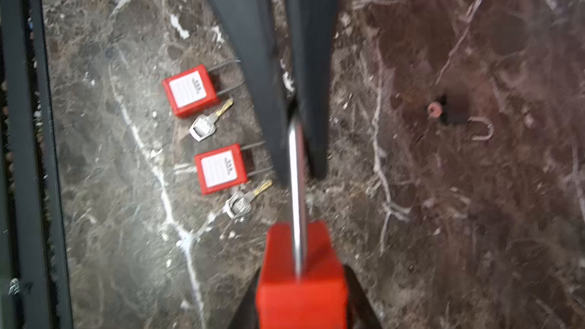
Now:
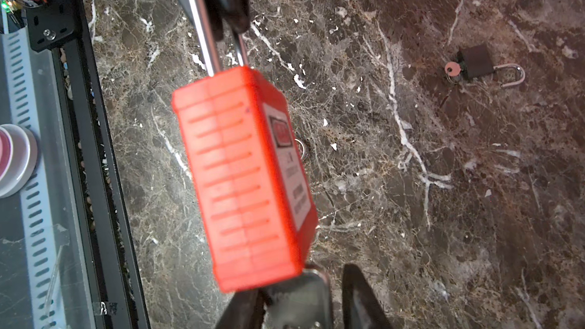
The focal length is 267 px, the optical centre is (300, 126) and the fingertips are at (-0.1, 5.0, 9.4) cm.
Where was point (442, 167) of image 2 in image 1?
[404, 200]
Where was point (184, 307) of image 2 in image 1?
[117, 297]
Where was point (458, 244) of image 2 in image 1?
[402, 273]
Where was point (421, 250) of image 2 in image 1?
[370, 273]
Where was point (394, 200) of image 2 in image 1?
[356, 223]
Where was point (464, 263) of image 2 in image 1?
[403, 290]
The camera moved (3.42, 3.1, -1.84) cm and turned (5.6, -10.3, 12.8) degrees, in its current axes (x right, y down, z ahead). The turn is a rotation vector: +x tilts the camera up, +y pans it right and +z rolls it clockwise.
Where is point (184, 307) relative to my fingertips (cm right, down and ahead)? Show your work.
Match in image 1: (117, 297)
Lens distortion: small
Corrected for the turn = (117, 297) rotated by (-5.6, 10.3, -12.8) degrees = (212, 350)
Disparity in y = 350 - 307 = 43 px
Pixels from centre = 350 - 126 = 224 px
Depth = (focal length · move down - pixels from centre · move ahead) / disparity = (267 · 3.1 - 224 · (-1.84)) / 43 = (827.7 - (-412.16)) / 43 = 1239.86 / 43 = 28.8 cm
Right of the camera ≈ -12.6 cm
Down from the camera ≈ 18.4 cm
Offset = (right, down, depth) - fingertips = (-12.6, 18.4, 28.8) - (-0.1, 5.0, 9.4) = (-12.5, 13.4, 19.4) cm
Between the fingers? no
